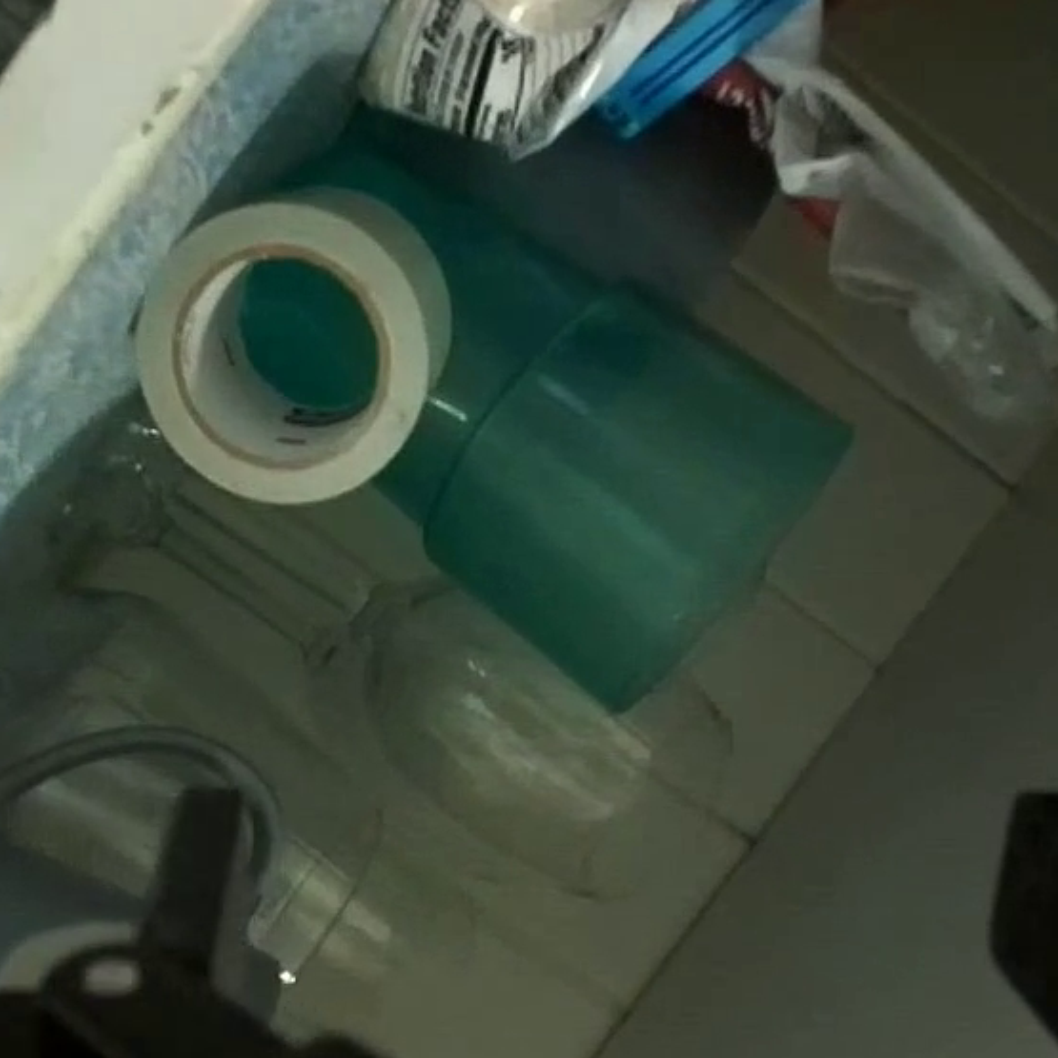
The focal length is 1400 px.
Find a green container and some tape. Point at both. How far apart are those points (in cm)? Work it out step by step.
Green container: pixel (633, 477), depth ≈ 30.4 cm
Tape: pixel (418, 344), depth ≈ 26.3 cm
Gap across the image ≈ 5.2 cm
Depth gap = 30.4 − 26.3 = 4.1 cm
Total distance = √(gap across the image² + depth gap²) = √(5.2² + 4.1²) = 6.6 cm
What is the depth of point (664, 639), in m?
0.312
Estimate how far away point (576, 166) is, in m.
0.350
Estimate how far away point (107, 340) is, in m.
0.263
